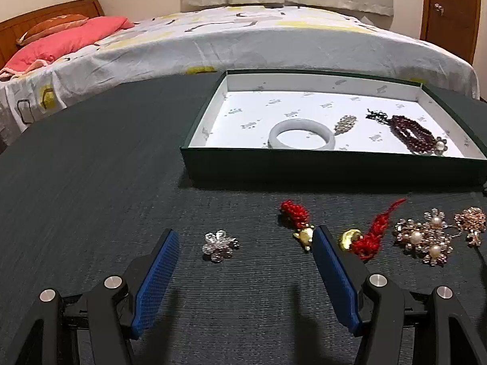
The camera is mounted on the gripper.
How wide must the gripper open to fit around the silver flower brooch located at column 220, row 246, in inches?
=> About 1 inch.
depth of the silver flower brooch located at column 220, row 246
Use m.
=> 0.15 meters.
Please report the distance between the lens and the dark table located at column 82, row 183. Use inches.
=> Around 9 inches.
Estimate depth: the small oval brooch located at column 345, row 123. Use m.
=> 0.27 meters, roughly.
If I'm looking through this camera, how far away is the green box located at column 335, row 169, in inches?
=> 7 inches.
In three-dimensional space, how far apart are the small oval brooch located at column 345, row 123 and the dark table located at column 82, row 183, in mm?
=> Around 309 millimeters, point to point.
